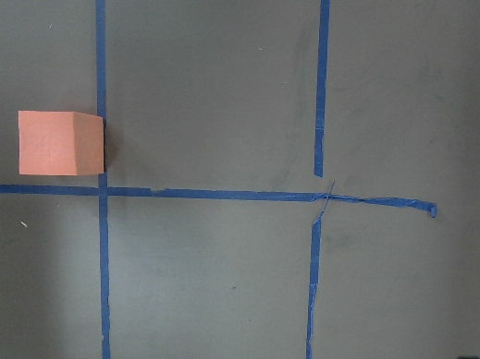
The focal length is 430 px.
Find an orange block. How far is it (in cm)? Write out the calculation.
Position in the image: (61, 142)
Edge pixels: (61, 112), (61, 174)
Size in pixels = 174 - 112 = 62 px
Physical size ≈ 6.2 cm
Distance from the camera = focal length × physical size / size in pixels = 430 × 6.2 / 62 = 43.0 cm
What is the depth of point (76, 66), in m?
0.475
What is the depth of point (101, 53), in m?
0.473
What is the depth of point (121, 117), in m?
0.481
